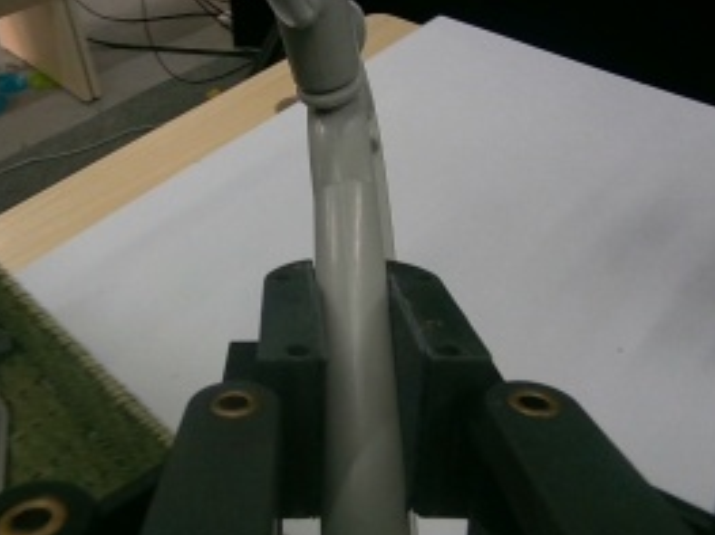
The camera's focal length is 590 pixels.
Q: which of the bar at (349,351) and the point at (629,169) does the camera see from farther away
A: The point at (629,169)
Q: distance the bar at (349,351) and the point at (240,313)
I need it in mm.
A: 329 millimeters
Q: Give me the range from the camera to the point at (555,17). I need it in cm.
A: 106.7 centimeters
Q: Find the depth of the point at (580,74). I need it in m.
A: 0.644 meters
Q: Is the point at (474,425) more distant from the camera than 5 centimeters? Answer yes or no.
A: Yes
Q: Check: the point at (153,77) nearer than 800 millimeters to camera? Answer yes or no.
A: No
